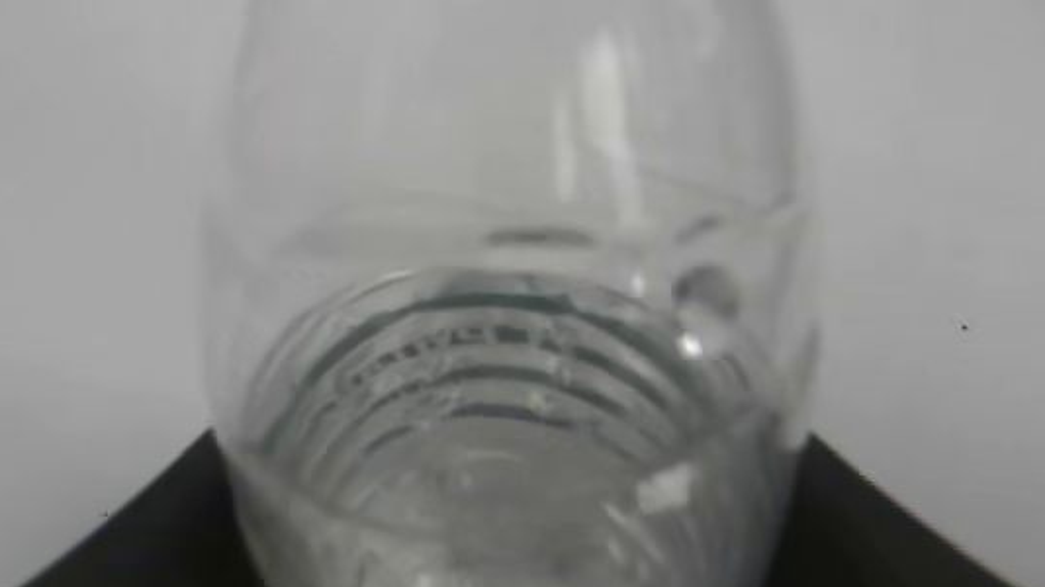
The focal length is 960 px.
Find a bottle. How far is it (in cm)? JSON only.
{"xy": [513, 257], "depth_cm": 24.9}
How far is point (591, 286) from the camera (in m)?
0.241
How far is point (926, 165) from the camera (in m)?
0.285
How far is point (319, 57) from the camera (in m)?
0.326
